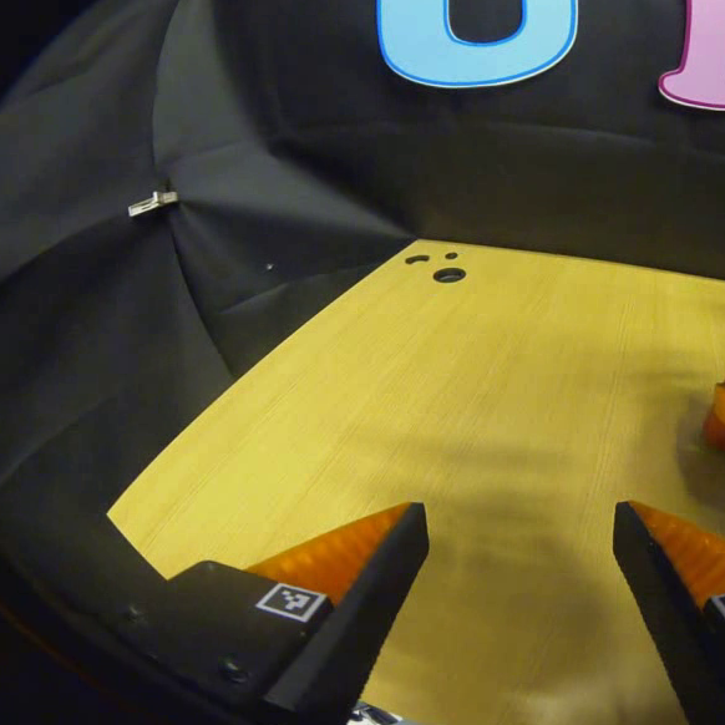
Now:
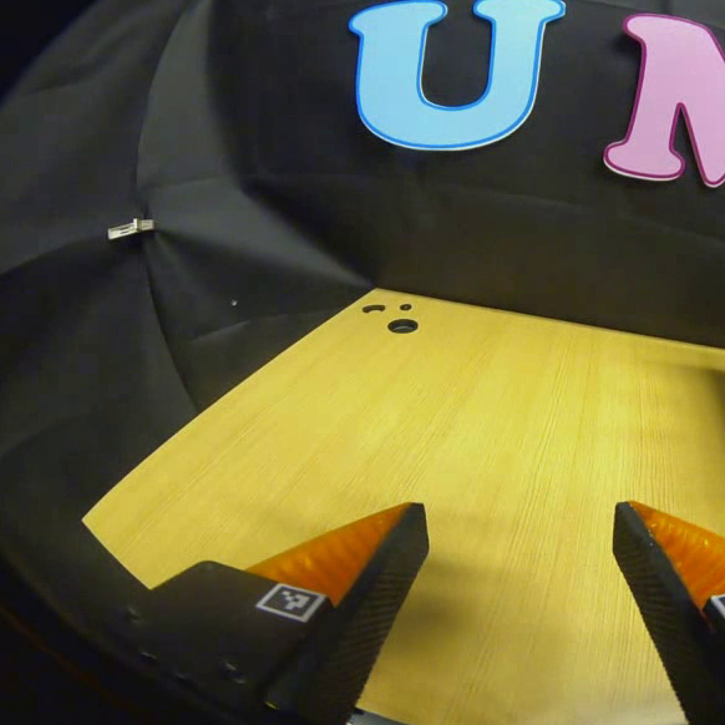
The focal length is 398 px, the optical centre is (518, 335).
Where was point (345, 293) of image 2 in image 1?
[387, 246]
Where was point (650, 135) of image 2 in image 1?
[707, 64]
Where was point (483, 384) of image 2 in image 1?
[542, 336]
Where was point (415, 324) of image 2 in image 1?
[462, 273]
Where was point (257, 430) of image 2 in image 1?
[293, 397]
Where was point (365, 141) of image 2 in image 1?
[395, 88]
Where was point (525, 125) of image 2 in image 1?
[569, 55]
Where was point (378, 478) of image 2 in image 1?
[427, 446]
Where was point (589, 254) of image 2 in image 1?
[650, 193]
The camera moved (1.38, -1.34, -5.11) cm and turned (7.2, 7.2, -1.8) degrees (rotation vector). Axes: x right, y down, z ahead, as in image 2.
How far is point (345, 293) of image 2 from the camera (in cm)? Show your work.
Same point in image 1: (387, 246)
Lens distortion: too large to triangulate
Depth ≈ 74.1 cm
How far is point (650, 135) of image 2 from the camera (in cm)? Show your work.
Same point in image 1: (707, 64)
Lens distortion: too large to triangulate
Depth ≈ 46.6 cm
